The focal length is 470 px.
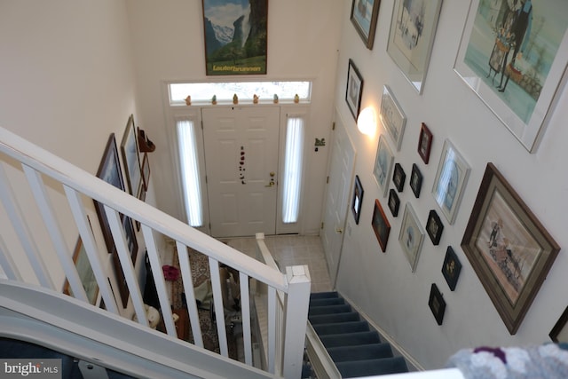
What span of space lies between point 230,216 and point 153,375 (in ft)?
15.1

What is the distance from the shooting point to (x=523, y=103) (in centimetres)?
189

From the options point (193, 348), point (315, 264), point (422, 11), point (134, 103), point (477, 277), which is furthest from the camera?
point (315, 264)

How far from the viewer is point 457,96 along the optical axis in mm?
2469

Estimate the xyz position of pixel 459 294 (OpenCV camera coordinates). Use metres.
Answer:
(0.94, 0.56, 2.51)

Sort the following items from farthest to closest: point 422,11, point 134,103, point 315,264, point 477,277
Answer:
point 315,264
point 134,103
point 422,11
point 477,277

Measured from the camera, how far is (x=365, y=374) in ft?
10.7

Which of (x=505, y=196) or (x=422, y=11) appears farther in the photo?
(x=422, y=11)

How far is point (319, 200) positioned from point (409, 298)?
3.19 metres

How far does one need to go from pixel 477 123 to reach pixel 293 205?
422cm

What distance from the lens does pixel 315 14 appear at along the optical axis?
4910 millimetres

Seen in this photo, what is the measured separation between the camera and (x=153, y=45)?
4910mm

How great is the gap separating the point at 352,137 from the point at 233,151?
1725 mm

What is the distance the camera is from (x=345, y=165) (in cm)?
498

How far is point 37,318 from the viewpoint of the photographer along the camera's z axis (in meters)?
1.63

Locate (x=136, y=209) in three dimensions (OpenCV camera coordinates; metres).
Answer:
(-0.45, 0.06, 1.44)

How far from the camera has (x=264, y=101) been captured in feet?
18.1

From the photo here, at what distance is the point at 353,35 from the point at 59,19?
2.71 meters

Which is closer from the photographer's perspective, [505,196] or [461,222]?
[505,196]

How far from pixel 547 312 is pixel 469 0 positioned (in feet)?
4.94

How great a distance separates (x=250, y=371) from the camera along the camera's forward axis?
6.72 ft

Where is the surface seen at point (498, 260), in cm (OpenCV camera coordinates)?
(97, 32, 212)

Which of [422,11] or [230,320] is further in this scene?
[230,320]
